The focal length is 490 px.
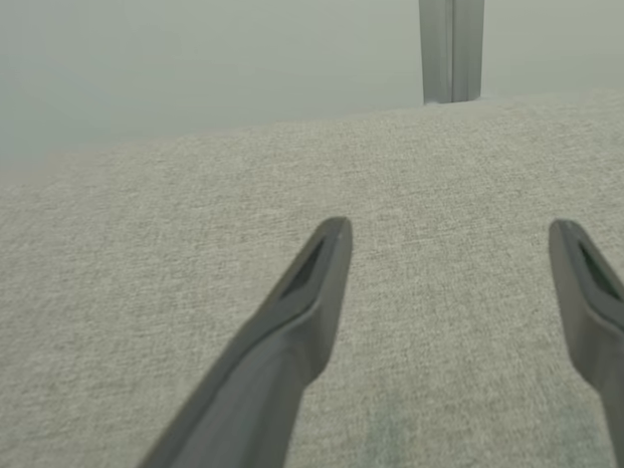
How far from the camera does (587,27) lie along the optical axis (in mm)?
532

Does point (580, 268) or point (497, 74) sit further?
point (497, 74)

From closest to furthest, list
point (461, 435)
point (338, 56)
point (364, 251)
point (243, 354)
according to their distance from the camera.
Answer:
1. point (243, 354)
2. point (461, 435)
3. point (364, 251)
4. point (338, 56)

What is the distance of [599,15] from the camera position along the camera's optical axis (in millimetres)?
523

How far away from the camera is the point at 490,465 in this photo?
4.47 inches

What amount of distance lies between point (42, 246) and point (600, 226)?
0.222m

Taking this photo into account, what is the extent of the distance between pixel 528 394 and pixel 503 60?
1.762 ft

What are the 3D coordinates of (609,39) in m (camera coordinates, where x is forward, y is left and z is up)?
(0.540, -0.368, 0.247)

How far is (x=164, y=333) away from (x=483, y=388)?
101 mm

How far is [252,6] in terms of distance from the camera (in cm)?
53.7

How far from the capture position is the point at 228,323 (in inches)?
6.62

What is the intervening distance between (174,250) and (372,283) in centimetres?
8.1

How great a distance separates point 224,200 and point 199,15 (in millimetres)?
391

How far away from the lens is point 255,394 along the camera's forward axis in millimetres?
73

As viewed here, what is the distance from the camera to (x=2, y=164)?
0.312 m

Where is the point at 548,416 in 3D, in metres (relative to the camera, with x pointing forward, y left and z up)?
(0.119, -0.060, -0.048)

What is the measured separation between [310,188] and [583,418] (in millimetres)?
148

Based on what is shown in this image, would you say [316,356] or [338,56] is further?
[338,56]

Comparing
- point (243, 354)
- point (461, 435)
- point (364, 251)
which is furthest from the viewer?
point (364, 251)

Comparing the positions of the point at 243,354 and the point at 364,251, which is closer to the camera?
the point at 243,354

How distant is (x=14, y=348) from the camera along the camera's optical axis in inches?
7.05

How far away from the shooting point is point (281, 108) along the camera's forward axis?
607 mm

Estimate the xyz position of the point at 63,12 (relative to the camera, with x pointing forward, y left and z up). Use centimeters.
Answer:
(54.7, 24.8, 22.6)
